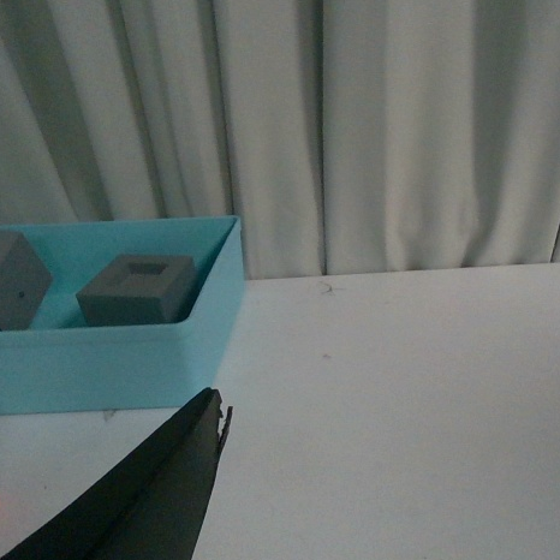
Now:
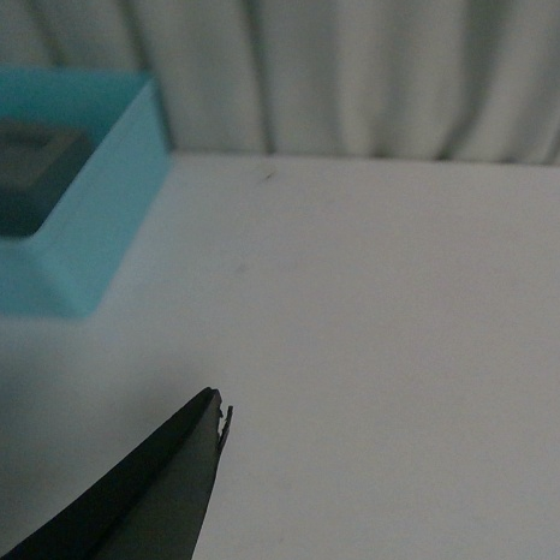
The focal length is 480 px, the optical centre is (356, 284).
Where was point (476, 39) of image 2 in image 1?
[485, 170]
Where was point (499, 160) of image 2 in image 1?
[511, 262]
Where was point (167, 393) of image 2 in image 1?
[286, 454]
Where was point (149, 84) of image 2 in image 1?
[238, 223]
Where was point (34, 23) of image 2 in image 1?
[152, 187]
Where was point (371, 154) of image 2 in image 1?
[409, 268]
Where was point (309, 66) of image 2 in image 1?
[361, 200]
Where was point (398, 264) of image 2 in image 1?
[455, 342]
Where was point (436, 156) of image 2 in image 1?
[461, 264]
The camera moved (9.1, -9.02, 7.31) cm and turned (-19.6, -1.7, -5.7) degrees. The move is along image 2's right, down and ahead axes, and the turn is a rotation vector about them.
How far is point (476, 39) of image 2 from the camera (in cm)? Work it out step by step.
Match in image 1: (485, 170)
Lens distortion: small
With the camera's turn undone = (485, 170) rotated by (19.6, 1.7, 5.7) degrees = (543, -11)
Disparity in x = 543 - 476 = 67 px
Pixels from centre = 543 - 356 = 187 px
Depth = (focal length · move right - pixels from centre · move ahead) / disparity = (480 · 9.1 - 187 · 7.31) / 67 = (4368 - 1366.97) / 67 = 3001.03 / 67 = 44.8 cm
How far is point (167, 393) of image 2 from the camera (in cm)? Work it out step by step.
Match in image 1: (286, 454)
Lens distortion: small
With the camera's turn undone = (286, 454) rotated by (19.6, 1.7, 5.7) degrees = (296, 277)
Disparity in x = 296 - 167 = 129 px
Pixels from centre = 296 - 356 = -60 px
Depth = (focal length · move right - pixels from centre · move ahead) / disparity = (480 · 9.1 - (-60) · 7.31) / 129 = (4368 - (-438.6)) / 129 = 4806.6 / 129 = 37.3 cm
